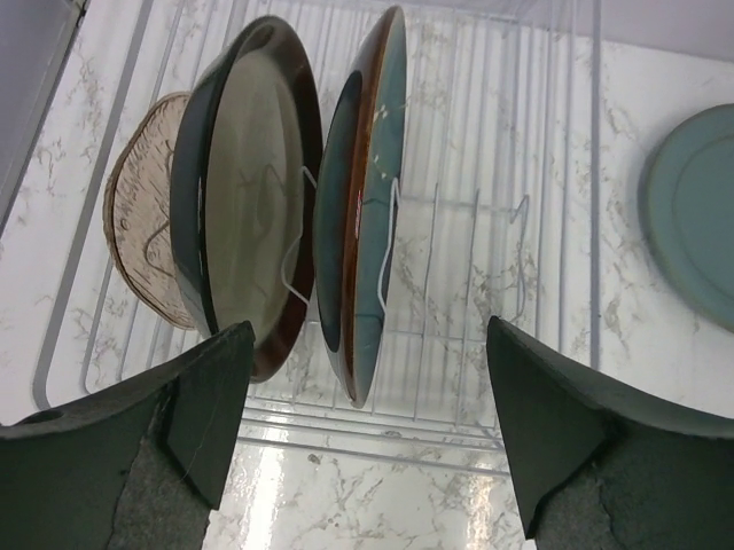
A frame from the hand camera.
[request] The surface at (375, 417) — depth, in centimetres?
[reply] 34.8
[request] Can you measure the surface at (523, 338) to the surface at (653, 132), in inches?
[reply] 15.5
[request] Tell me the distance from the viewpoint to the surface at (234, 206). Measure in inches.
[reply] 9.5
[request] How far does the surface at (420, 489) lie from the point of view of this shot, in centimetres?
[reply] 33.7
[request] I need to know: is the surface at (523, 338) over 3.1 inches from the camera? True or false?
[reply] True
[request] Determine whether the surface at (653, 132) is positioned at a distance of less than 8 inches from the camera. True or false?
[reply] False
